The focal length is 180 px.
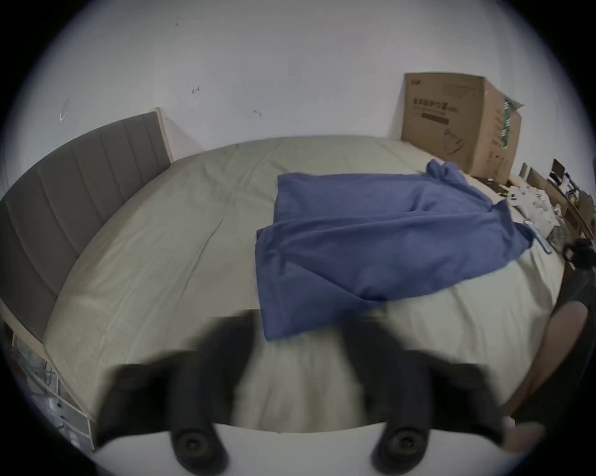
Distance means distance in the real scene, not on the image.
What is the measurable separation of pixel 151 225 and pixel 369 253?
436mm

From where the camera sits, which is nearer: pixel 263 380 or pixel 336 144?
pixel 263 380

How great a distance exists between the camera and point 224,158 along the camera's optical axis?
2.107 feet

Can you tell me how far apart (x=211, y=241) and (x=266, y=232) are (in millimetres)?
94

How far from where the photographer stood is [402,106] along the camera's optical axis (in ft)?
2.68

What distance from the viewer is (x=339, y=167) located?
0.46 metres

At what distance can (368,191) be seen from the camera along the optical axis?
0.33 metres

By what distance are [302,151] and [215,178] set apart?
1.103 ft

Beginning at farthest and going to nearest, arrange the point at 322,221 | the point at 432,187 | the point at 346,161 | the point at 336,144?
the point at 336,144
the point at 346,161
the point at 432,187
the point at 322,221

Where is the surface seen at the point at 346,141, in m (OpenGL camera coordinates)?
(0.239, 0.480, -0.762)

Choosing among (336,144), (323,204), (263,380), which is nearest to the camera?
(263,380)

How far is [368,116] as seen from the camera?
87.2 cm

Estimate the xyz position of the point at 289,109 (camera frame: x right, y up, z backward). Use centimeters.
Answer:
(-5.1, 72.7, -82.1)

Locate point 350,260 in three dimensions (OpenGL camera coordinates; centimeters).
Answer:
(6.0, -2.5, -19.6)

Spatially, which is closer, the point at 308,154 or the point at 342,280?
the point at 342,280

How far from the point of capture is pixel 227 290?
189 mm

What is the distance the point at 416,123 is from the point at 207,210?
3.941 ft

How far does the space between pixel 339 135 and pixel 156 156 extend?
104.6cm

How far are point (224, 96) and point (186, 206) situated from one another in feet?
2.67

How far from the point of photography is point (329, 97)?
0.79 metres

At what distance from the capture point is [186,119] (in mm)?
743

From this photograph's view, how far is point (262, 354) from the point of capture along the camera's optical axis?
0.14 meters
